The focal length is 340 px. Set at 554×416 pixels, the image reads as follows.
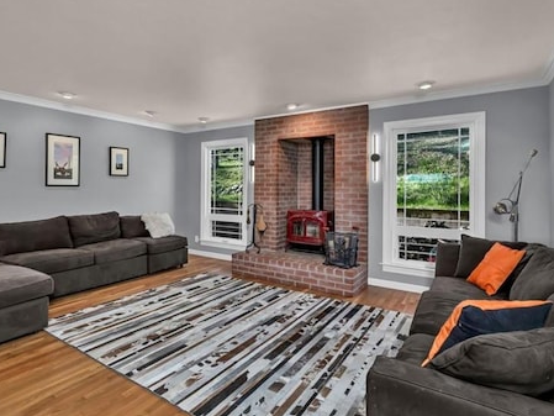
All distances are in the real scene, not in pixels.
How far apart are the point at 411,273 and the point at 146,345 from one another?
10.7ft

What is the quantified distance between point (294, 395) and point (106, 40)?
285 cm

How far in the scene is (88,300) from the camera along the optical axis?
3.67m

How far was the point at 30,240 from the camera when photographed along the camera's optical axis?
12.6 feet

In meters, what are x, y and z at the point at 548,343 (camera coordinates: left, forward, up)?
(-0.91, 1.26, -0.45)

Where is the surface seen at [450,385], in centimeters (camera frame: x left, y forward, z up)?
(-59, 126, -61)

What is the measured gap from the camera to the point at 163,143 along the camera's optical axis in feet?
19.7

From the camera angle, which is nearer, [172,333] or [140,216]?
[172,333]

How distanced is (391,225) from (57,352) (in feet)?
12.7

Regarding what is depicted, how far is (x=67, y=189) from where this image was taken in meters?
4.55

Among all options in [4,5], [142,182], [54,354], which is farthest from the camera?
[142,182]

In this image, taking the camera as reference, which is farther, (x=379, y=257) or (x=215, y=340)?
(x=379, y=257)

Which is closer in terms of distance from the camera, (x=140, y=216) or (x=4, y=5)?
(x=4, y=5)

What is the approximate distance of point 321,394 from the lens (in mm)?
2207

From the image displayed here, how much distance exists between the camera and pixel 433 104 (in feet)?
13.9

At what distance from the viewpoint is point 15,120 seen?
3.88m

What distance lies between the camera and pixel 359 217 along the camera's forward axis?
4721 millimetres

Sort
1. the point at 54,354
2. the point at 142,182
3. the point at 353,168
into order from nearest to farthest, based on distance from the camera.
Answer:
1. the point at 54,354
2. the point at 353,168
3. the point at 142,182

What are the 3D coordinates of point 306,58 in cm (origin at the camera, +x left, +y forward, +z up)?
(-25, 290, 131)

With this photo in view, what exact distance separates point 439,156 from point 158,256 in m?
4.02

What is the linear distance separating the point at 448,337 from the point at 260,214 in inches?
160

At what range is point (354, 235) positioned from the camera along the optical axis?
14.9 ft

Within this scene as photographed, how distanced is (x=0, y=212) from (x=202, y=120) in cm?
313
